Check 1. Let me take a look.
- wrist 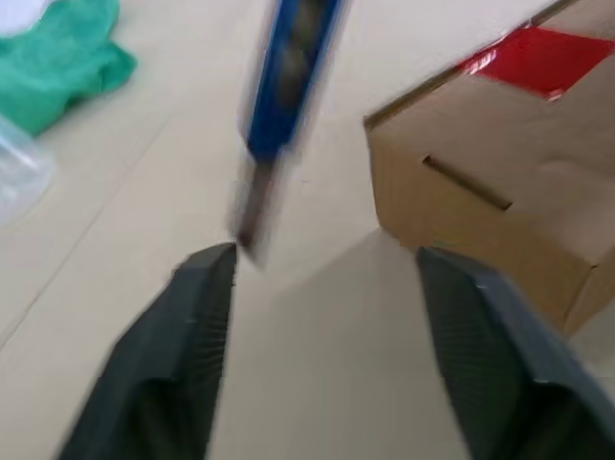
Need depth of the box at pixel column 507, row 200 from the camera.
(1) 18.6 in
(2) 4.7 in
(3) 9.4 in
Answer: (2)
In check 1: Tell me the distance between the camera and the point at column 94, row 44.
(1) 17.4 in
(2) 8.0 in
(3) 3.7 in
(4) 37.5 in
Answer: (1)
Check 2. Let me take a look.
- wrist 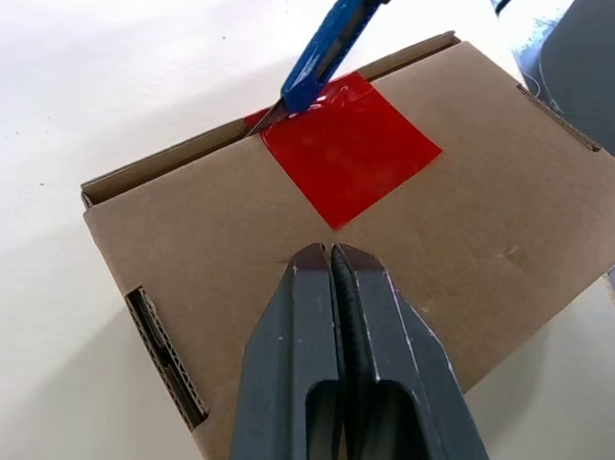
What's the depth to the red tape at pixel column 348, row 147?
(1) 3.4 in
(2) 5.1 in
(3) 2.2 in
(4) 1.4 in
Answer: (2)
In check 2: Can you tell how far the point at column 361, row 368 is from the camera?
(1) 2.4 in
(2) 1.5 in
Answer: (1)
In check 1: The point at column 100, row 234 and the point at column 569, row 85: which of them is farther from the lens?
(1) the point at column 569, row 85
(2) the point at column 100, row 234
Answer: (2)
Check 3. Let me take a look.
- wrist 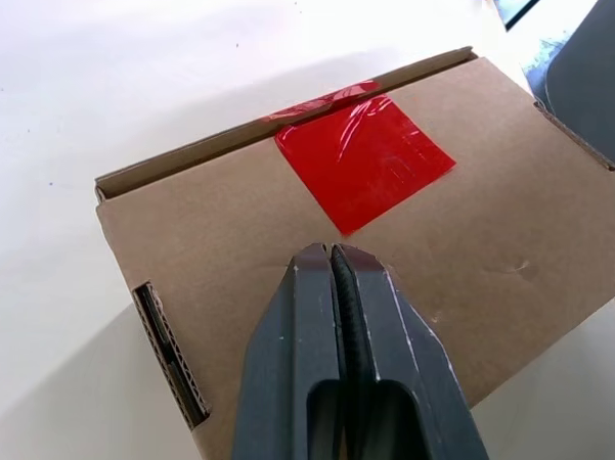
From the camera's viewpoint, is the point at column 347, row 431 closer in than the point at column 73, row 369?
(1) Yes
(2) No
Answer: (1)
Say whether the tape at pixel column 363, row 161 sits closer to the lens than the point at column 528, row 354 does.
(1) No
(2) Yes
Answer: (1)
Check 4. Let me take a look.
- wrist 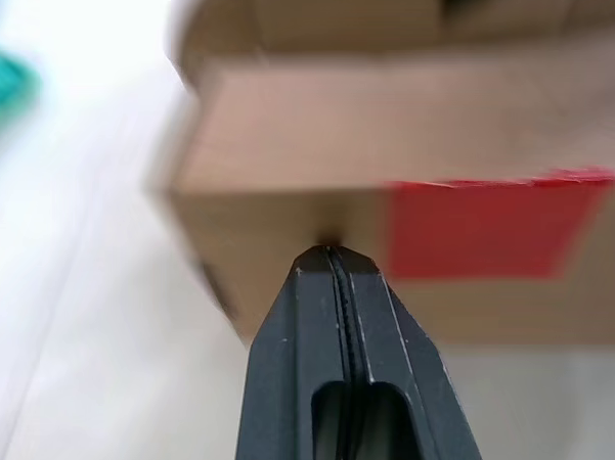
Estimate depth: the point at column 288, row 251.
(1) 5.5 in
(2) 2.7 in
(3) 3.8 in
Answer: (3)
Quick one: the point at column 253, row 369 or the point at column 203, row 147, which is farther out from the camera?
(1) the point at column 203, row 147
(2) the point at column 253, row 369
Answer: (1)
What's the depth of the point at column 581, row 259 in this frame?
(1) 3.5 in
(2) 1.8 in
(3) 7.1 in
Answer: (1)
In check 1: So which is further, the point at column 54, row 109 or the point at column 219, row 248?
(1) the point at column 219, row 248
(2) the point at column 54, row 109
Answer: (2)
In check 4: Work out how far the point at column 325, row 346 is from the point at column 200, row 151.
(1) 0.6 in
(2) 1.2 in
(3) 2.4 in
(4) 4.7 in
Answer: (3)
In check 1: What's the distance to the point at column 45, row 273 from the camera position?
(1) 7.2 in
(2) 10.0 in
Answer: (2)
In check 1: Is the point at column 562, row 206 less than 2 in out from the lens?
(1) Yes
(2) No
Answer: (2)
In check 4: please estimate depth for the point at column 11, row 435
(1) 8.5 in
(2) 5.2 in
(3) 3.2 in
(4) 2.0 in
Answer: (1)
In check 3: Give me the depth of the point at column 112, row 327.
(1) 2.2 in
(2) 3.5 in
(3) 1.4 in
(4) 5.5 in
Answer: (4)
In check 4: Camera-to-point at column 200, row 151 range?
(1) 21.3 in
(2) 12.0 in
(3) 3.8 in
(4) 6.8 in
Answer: (3)
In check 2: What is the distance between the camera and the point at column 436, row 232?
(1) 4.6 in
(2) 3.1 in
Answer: (1)
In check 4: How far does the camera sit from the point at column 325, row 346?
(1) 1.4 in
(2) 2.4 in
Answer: (2)
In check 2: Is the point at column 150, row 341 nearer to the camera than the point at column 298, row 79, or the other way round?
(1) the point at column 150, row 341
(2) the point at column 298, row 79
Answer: (1)
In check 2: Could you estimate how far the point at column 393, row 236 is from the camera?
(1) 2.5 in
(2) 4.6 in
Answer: (2)
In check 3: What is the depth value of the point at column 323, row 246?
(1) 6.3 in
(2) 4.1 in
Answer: (2)
